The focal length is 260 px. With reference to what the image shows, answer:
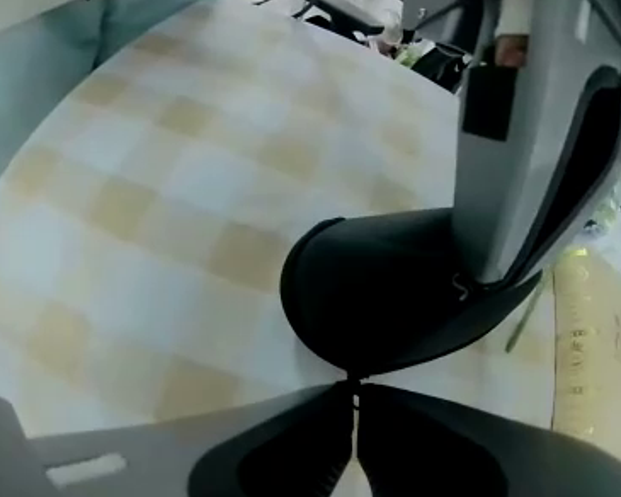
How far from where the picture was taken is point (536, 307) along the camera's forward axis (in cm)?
16.4

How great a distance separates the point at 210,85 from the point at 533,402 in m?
0.335

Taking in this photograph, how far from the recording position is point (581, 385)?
0.365ft

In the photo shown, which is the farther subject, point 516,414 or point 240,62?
point 240,62

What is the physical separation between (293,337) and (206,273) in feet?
0.167

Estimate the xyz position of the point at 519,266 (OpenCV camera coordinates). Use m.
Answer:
(0.074, 0.006, 0.073)

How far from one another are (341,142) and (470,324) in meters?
0.142

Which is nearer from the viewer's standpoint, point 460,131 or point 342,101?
point 460,131

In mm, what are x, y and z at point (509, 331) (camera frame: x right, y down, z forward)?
(144, 61, 148)

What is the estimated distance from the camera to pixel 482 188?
0.068 meters

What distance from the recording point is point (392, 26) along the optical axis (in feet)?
2.223

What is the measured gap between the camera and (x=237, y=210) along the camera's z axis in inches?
5.39

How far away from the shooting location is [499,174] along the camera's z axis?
60 millimetres

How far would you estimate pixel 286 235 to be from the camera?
0.451ft

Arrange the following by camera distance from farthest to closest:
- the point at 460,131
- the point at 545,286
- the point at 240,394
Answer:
the point at 545,286, the point at 240,394, the point at 460,131

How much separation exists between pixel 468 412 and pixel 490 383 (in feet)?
0.331

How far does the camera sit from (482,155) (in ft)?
0.213

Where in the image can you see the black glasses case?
(375, 290)
